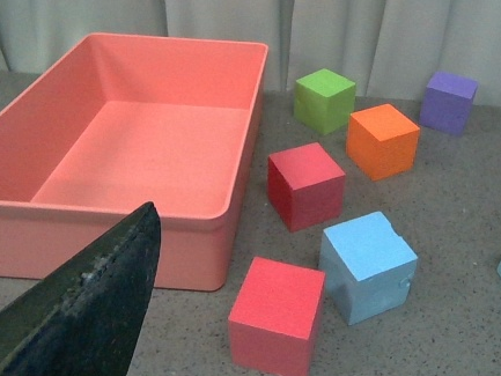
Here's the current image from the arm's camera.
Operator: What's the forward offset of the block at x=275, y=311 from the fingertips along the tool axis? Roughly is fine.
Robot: 14 centimeters
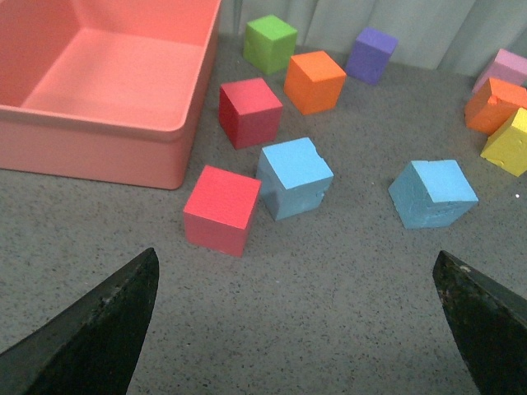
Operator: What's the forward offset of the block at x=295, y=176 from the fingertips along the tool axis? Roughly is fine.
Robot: 22 centimeters
